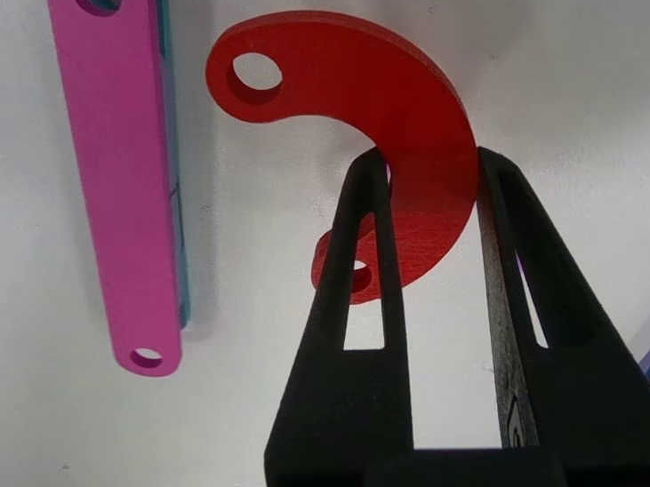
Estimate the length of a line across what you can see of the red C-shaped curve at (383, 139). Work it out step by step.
Real size: about 6.2 cm
Edge pixels: (257, 17), (466, 220)
Size in pixels = sqrt((466 - 257)^2 + (220 - 17)^2) = 291 px
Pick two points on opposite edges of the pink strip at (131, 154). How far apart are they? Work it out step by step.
Real size: about 2.1 cm
Edge pixels: (78, 164), (166, 149)
Size in pixels = sqrt((166 - 78)^2 + (164 - 149)^2) = 89 px
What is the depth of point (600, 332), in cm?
8.1
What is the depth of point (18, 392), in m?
0.204
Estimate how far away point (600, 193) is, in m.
0.154
